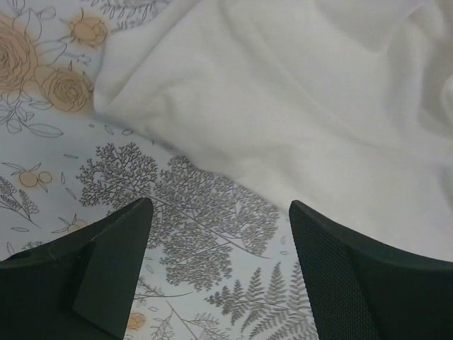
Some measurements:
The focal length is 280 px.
how much left or right till im lined up with the cloth near (316, 102)
Use cm. Answer in a sentence.
Laterally, the cloth near (316, 102) lies away from the gripper tips by 7.1 centimeters right.

From the tips of the fingers, how far forward along the approach axis is the cloth near (316, 102)? Use cm. Answer in a sentence.
In the gripper's forward direction, the gap from the tips to the cloth near (316, 102) measures 8.8 centimeters.

